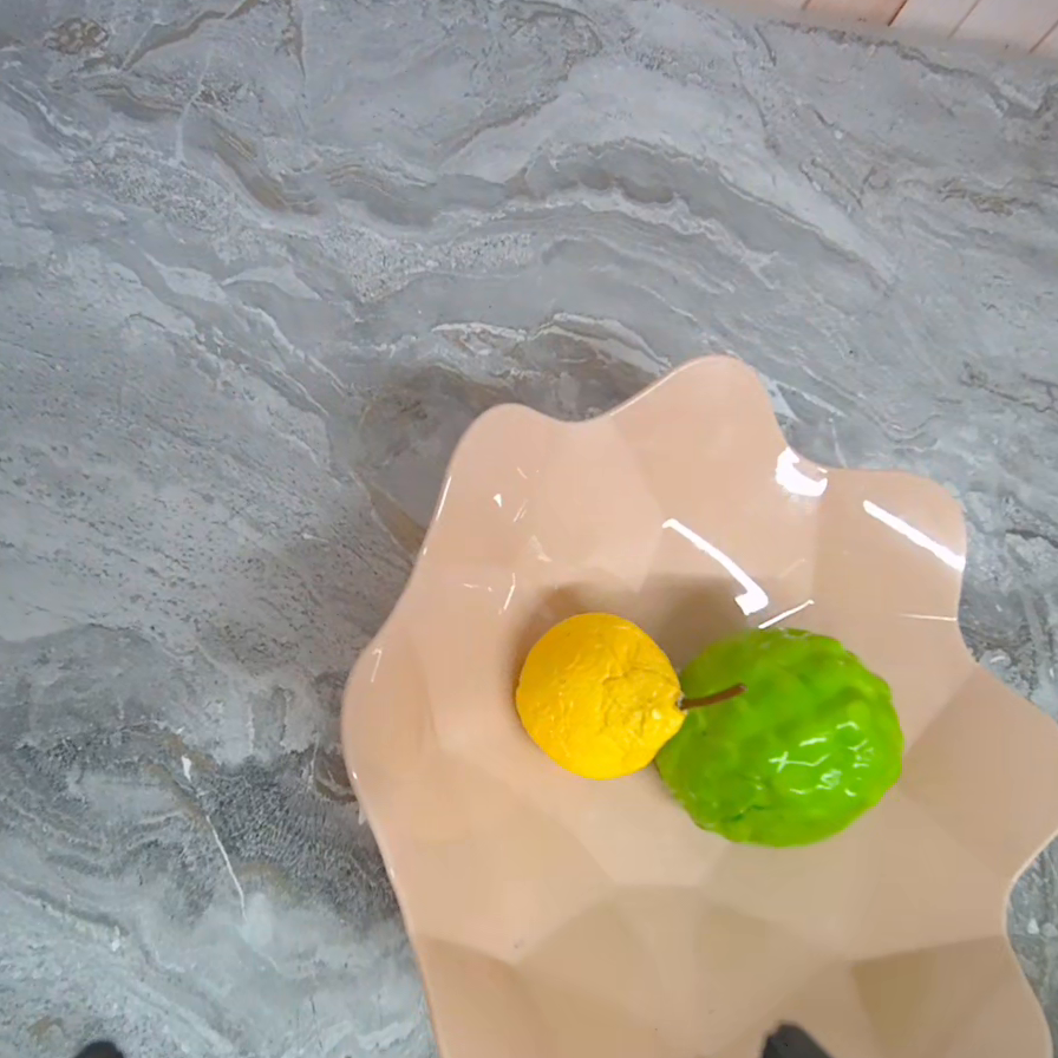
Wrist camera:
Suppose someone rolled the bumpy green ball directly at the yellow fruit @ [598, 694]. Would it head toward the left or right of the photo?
left
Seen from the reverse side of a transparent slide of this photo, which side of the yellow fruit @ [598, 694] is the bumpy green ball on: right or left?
left
